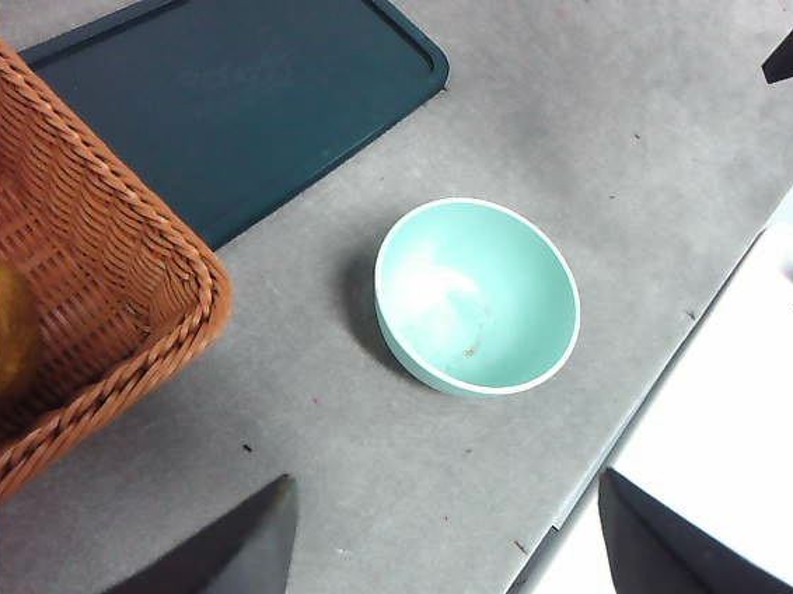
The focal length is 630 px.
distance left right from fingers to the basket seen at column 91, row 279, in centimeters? left: 18.8cm
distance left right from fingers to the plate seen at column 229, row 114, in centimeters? left: 14.1cm
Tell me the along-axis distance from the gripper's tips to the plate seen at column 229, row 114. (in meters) roughly 0.322m
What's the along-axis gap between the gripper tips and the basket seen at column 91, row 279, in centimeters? roughly 21.8cm
